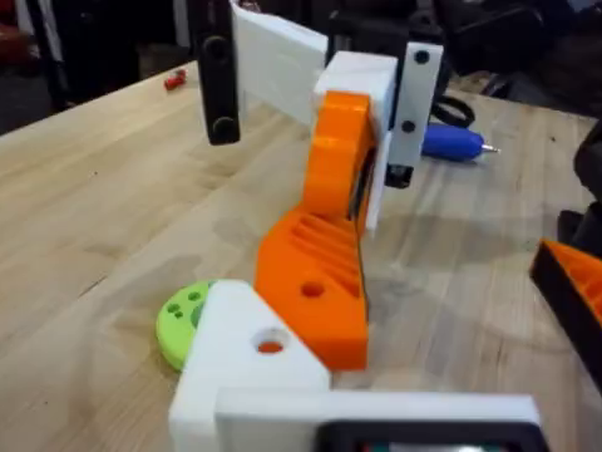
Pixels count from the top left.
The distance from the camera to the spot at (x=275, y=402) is 9.1 centimetres.
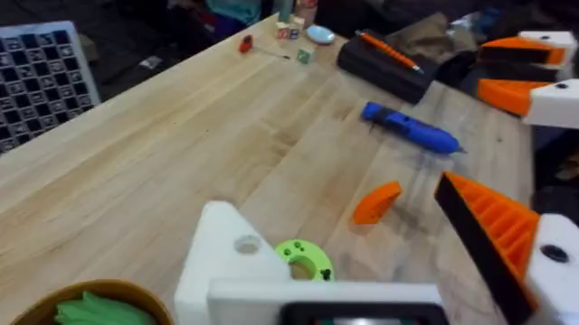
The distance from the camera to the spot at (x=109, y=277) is 39.4 centimetres.
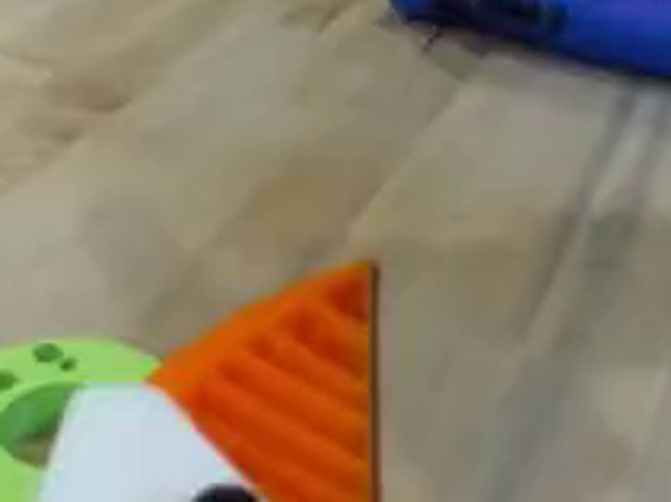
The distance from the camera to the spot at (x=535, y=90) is 62.8 centimetres.
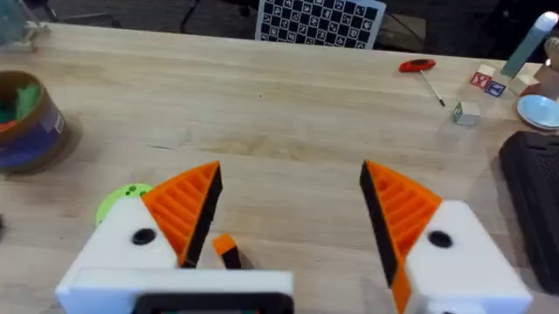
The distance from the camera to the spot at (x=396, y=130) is 56.9 centimetres.
